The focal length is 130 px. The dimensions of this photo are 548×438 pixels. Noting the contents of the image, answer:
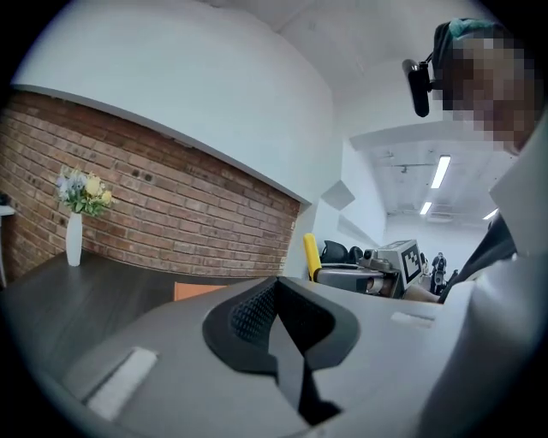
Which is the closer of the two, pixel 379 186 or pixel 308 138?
pixel 308 138

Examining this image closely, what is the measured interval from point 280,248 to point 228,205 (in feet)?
1.782

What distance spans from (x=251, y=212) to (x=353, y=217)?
4.804 ft

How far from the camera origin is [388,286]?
5.51 inches

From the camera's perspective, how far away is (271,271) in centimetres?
99.0

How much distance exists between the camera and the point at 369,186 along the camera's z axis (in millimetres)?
2173

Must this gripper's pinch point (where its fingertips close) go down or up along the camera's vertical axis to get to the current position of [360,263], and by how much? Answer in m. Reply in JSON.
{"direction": "down", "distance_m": 0.034}

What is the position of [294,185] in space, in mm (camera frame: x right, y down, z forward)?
(140, -225, 877)

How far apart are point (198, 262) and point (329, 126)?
5.427 feet

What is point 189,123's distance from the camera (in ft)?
1.460

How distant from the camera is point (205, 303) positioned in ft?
0.200

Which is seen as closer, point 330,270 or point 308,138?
point 330,270

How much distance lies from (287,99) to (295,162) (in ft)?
1.674

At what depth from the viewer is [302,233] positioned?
1032mm

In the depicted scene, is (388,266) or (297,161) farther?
(297,161)

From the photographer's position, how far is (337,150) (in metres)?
0.948

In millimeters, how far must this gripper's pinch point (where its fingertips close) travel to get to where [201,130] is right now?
685

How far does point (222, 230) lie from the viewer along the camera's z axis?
73.0 cm

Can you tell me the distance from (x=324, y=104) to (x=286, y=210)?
1276mm

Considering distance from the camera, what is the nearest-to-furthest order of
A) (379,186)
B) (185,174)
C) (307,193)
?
(185,174), (307,193), (379,186)

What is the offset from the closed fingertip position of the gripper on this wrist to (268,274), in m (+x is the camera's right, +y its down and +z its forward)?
(-0.058, 0.397, 0.865)

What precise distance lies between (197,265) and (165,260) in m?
0.175

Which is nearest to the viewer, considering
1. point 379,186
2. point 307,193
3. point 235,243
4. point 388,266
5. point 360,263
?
point 388,266

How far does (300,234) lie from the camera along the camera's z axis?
1041 millimetres

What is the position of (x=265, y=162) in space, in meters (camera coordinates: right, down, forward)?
(-0.057, -0.322, 0.715)

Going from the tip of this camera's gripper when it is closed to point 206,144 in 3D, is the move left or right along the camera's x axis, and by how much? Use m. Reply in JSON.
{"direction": "left", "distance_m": 0.322}

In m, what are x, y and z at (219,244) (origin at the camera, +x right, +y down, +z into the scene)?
(-0.326, 0.159, 0.723)
